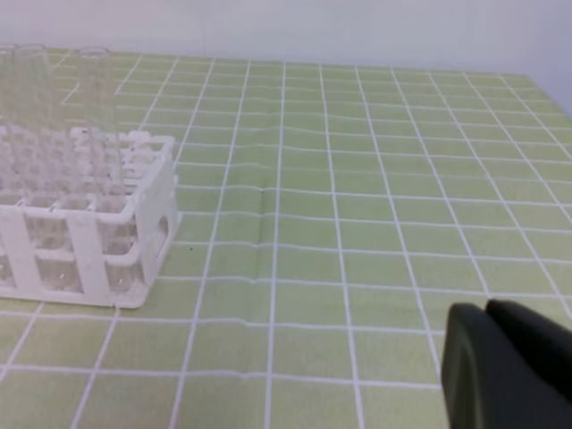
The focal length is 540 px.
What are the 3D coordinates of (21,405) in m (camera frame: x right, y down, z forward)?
(-0.128, 0.088, 0.274)

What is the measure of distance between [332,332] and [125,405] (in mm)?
124

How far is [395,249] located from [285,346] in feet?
0.43

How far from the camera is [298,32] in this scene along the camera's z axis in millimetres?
734

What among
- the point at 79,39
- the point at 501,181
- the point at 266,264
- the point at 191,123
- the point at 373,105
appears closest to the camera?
the point at 266,264

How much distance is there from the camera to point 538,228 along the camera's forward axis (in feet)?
1.43

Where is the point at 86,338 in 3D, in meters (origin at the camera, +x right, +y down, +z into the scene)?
(-0.109, 0.062, 0.314)

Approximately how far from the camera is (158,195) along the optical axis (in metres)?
0.35

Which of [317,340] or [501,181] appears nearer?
[317,340]

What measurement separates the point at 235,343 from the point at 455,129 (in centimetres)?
39.2

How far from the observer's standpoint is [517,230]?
1.425 ft

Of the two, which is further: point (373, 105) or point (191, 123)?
point (373, 105)

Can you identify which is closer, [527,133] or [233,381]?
[233,381]

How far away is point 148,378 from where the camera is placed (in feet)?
0.96

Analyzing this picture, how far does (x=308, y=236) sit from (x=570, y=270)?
18.9 centimetres

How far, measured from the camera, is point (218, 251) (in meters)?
0.39

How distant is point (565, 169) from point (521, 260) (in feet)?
0.58

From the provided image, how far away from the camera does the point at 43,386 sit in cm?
28.5

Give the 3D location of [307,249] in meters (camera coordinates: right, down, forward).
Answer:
(0.023, 0.014, 0.396)

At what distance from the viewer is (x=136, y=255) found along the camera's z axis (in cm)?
32.8

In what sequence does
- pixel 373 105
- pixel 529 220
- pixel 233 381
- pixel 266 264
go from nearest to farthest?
pixel 233 381 → pixel 266 264 → pixel 529 220 → pixel 373 105

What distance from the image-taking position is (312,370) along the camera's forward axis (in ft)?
1.00

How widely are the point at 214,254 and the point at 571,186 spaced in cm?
33.7
